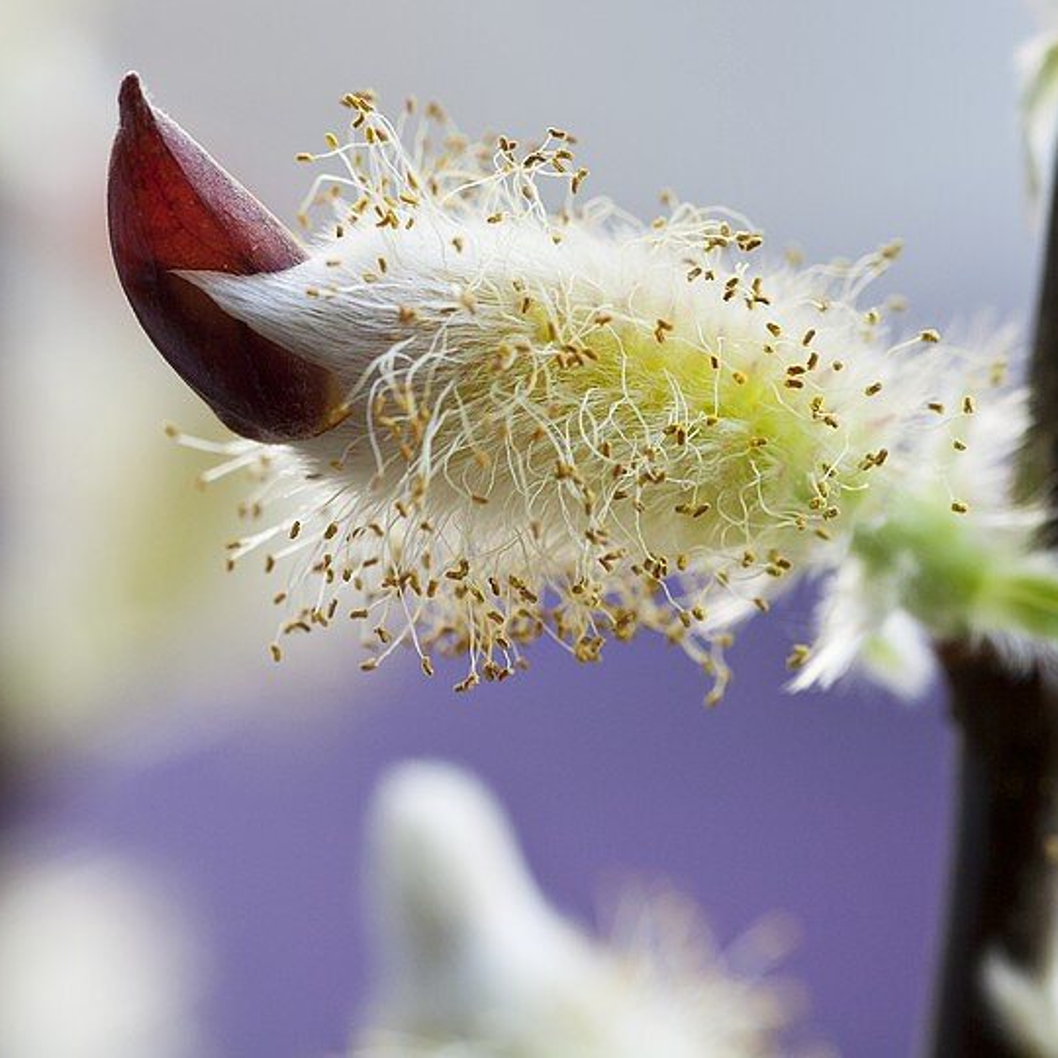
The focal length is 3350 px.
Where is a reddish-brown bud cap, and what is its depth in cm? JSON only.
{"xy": [204, 240], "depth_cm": 8.7}
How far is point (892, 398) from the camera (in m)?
0.10
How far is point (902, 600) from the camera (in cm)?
9.4
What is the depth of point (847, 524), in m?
0.09
